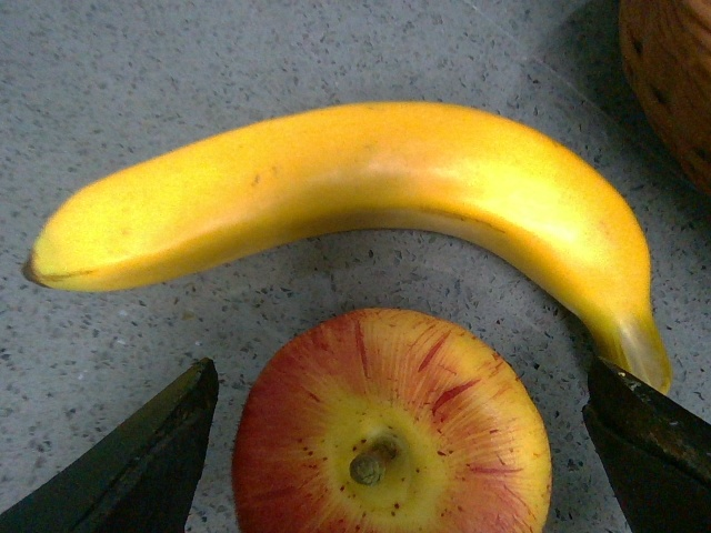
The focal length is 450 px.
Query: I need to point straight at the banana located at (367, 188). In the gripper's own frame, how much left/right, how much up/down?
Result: 0.5 centimetres to the left / 2.8 centimetres up.
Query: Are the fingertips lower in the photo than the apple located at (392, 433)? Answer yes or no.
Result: No.
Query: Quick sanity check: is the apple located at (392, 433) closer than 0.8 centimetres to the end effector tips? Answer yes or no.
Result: No.
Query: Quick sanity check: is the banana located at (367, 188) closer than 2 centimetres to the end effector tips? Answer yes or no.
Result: No.
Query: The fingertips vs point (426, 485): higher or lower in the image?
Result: Higher.
